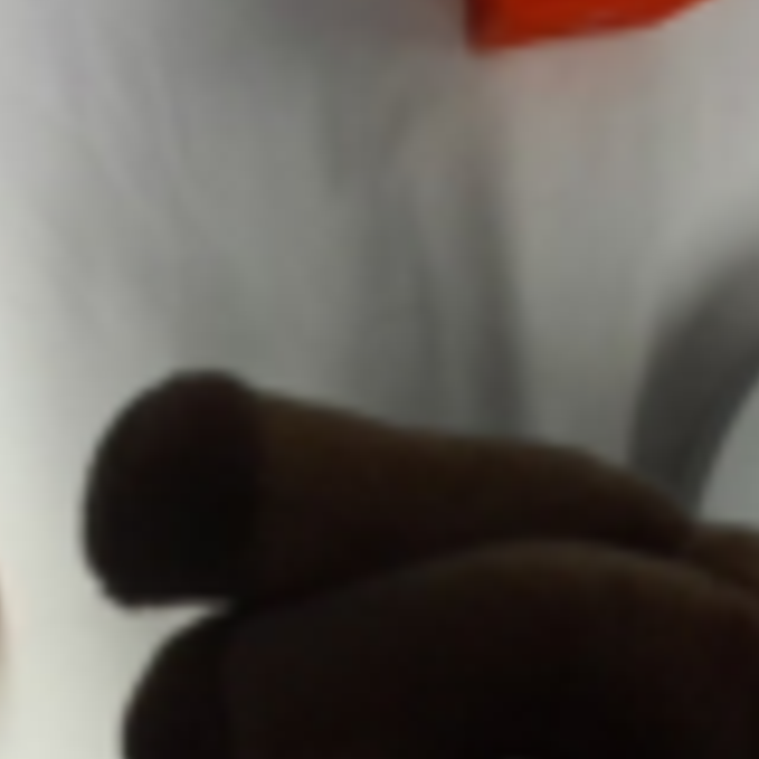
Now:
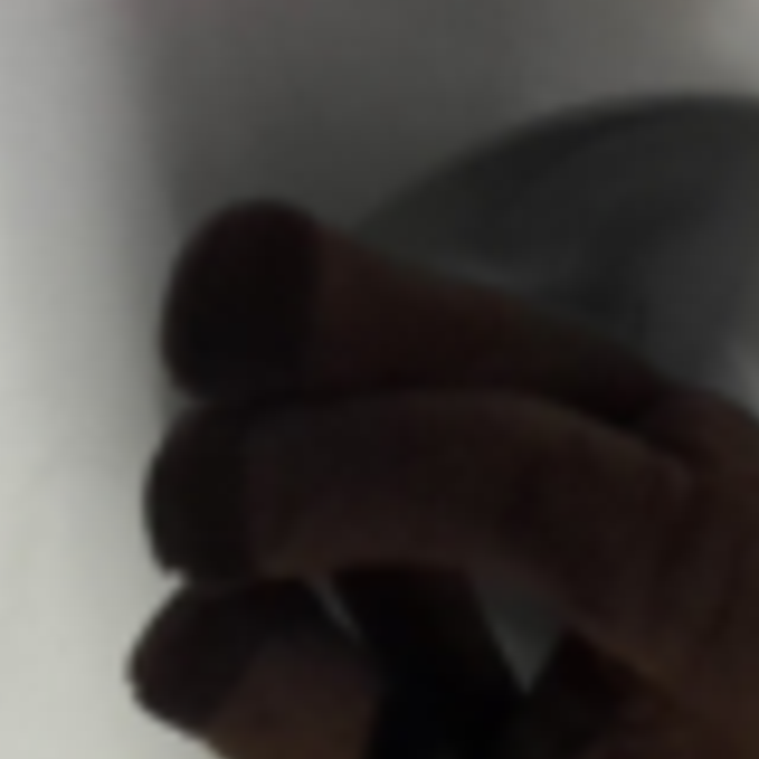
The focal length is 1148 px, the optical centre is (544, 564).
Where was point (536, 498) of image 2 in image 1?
moved
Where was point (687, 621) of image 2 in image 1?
moved
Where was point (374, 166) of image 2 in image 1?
[727, 282]
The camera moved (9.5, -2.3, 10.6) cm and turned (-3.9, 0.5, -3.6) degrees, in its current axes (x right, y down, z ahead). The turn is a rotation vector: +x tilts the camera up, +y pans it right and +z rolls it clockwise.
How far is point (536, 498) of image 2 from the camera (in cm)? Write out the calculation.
Match in image 1: it moved, so can't triangulate
Estimated depth: about 13.6 cm
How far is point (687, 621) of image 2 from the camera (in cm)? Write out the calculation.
Match in image 1: it moved, so can't triangulate
Estimated depth: about 14.1 cm
